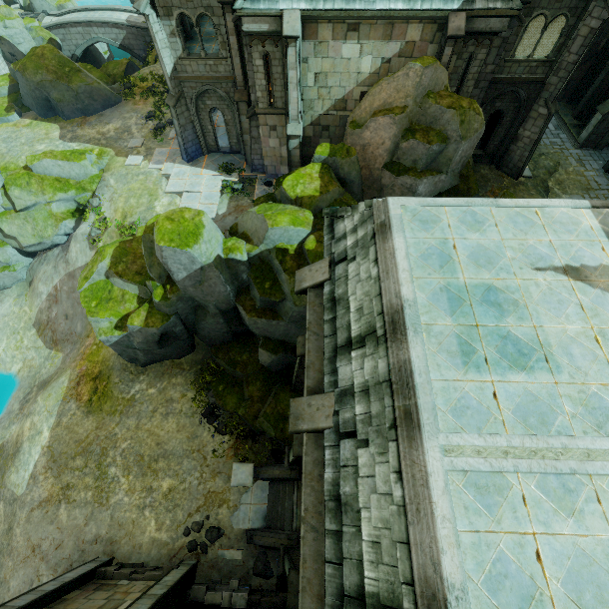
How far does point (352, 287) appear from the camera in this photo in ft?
23.4

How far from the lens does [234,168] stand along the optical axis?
21.3 metres

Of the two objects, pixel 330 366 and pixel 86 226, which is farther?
pixel 86 226

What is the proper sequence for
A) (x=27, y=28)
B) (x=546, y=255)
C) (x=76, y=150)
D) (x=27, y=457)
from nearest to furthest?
(x=546, y=255) → (x=27, y=457) → (x=76, y=150) → (x=27, y=28)

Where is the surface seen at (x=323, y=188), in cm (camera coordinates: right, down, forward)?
(88, -526, 1452)

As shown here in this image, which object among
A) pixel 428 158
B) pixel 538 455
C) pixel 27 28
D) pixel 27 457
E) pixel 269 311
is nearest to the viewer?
pixel 538 455

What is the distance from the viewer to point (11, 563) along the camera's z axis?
46.8ft

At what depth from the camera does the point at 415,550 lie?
416 cm

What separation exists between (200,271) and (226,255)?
1.25 m

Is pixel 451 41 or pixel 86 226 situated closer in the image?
pixel 451 41

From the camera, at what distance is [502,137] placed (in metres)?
20.8

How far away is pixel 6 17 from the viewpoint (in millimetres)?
32066

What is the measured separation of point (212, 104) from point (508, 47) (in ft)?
53.5

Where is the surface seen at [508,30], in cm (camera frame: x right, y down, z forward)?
(916, -1229, 1450)

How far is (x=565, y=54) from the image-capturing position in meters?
16.3

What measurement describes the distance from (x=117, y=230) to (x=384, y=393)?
2066 cm

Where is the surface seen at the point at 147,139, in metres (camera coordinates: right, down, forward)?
(-11.49, -12.07, 23.50)

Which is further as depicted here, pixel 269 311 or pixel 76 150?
pixel 76 150

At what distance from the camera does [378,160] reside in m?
15.8

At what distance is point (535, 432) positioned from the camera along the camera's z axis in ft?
15.3

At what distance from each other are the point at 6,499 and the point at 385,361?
70.4ft

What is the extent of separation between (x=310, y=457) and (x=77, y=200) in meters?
24.0

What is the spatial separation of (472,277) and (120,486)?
17.6 metres
